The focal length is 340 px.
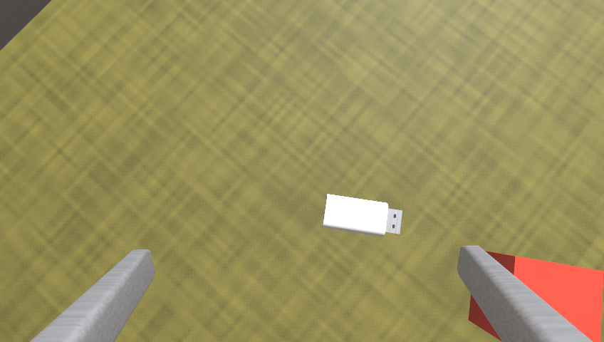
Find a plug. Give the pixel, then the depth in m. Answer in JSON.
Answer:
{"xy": [360, 216], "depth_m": 0.201}

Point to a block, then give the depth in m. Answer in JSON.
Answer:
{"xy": [557, 290], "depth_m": 0.162}

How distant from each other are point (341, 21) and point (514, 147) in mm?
137

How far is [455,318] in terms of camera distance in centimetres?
20.0

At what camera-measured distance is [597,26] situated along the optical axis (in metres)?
0.223

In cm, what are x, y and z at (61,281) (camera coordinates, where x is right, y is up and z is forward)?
(-14.8, -6.8, 21.0)

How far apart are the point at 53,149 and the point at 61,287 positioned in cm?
8.7

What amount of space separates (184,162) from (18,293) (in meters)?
0.128

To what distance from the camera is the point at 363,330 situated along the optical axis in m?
0.201

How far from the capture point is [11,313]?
20.8 centimetres

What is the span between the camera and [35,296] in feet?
0.687

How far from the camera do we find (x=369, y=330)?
0.201 metres

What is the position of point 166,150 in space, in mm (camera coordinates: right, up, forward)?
(-87, 13, 220)

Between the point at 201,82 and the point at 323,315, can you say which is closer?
the point at 323,315

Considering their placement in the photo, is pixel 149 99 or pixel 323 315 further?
pixel 149 99

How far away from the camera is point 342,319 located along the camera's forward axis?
20.2 cm

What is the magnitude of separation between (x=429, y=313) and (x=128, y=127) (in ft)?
0.723

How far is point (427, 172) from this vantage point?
0.213m
